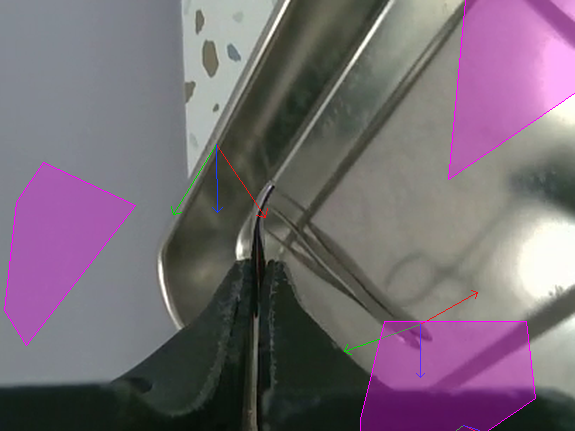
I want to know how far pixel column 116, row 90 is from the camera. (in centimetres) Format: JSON {"result_cm": 32.4}
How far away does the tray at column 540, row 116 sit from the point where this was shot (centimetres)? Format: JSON {"result_cm": 16.3}
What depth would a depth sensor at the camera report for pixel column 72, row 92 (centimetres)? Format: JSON {"result_cm": 30.8}
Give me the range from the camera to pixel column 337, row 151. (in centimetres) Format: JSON {"result_cm": 22.8}
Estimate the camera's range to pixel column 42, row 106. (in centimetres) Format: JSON {"result_cm": 29.9}
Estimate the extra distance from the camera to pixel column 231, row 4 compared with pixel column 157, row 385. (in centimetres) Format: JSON {"result_cm": 18.7}
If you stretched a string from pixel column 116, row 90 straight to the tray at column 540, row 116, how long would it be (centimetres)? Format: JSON {"result_cm": 24.5}
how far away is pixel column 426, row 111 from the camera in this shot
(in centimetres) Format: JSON {"result_cm": 19.2}
